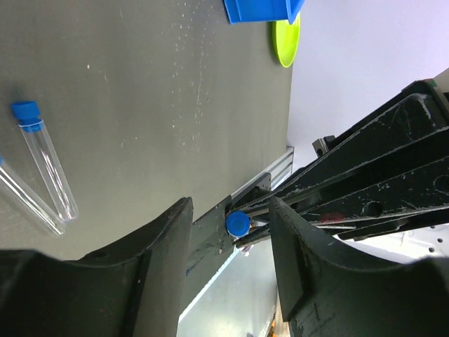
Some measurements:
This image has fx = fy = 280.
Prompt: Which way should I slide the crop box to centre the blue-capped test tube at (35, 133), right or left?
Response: left

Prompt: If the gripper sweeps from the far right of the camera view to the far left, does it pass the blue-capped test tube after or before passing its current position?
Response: after

